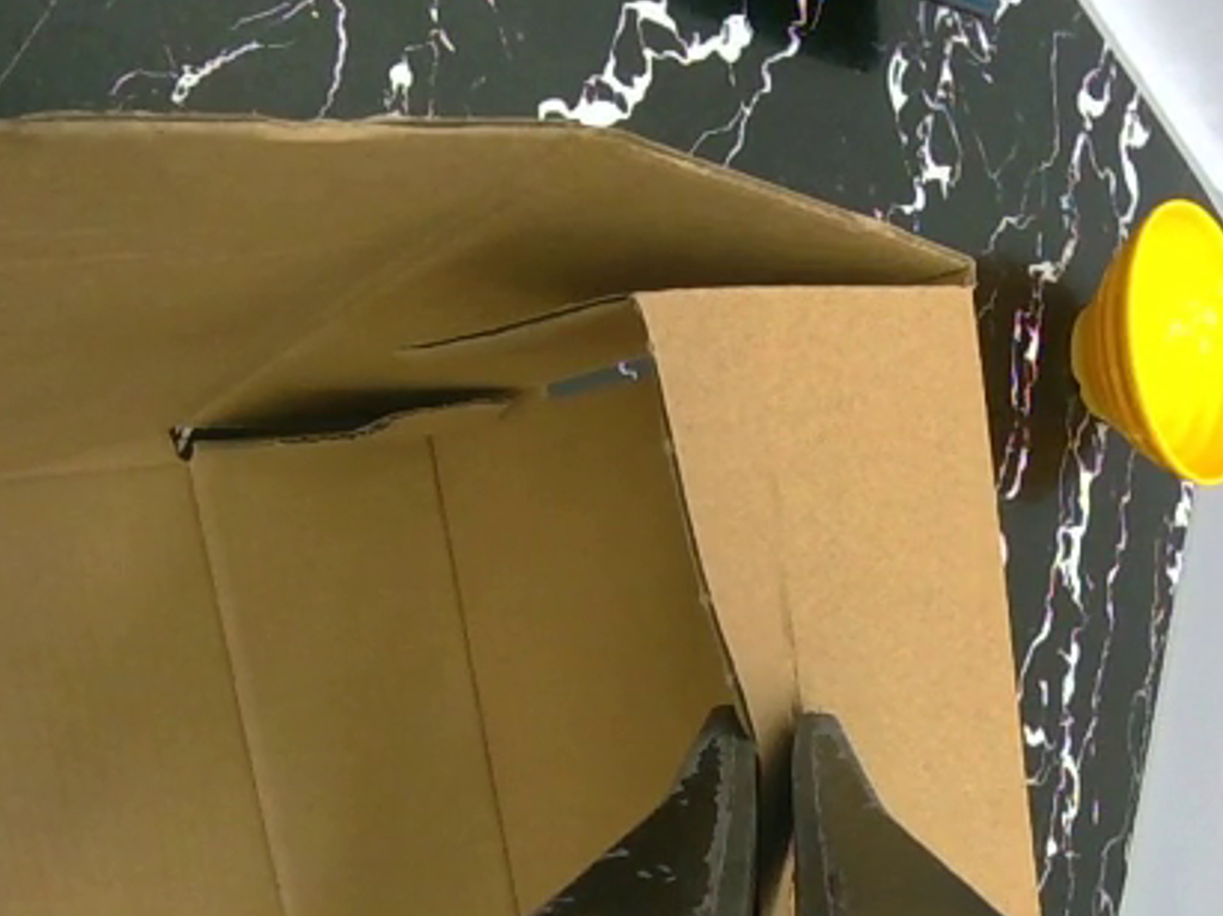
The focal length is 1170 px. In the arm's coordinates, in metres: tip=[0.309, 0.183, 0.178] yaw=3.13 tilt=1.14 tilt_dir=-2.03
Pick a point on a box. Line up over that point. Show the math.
Box: at (325, 501)
Spot straight below the gripper: (279, 719)
Offset right in the picture ≈ 0.009 m
Offset up in the picture ≈ 0.053 m
Picture right, in the arm's axes = (cos(yaw), sin(yaw)) = (cos(3.13), sin(3.13)) = (-1.000, 0.012)
Picture up, in the arm's axes = (-sin(yaw), cos(yaw)) = (-0.012, -1.000)
Move = offset right × picture right + offset up × picture up = 0.009 × (-1.000, 0.012) + 0.053 × (-0.012, -1.000) = (-0.010, -0.053) m
Goal = tip + move = (0.309, 0.183) + (-0.010, -0.053) = (0.299, 0.130) m
Distance to move = √((-0.010)² + (-0.053)²) = 0.054 m
Lined up before the move (within 0.02 m)? 0.054 ≥ 0.02, so no
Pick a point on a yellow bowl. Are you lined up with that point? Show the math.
Yellow bowl: at (1170, 334)
Spot straight below the gripper: (279, 719)
Offset right in the picture ≈ 0.390 m
Offset up in the picture ≈ 0.168 m
Picture right, in the arm's axes = (cos(yaw), sin(yaw)) = (cos(3.13), sin(3.13)) = (-1.000, 0.012)
Picture up, in the arm's axes = (-sin(yaw), cos(yaw)) = (-0.012, -1.000)
Move = offset right × picture right + offset up × picture up = 0.390 × (-1.000, 0.012) + 0.168 × (-0.012, -1.000) = (-0.392, -0.163) m
Goal = tip + move = (0.309, 0.183) + (-0.392, -0.163) = (-0.083, 0.020) m
Distance to move = √((-0.392)² + (-0.163)²) = 0.425 m
Lined up (within 0.02 m)? 0.425 ≥ 0.02, so no
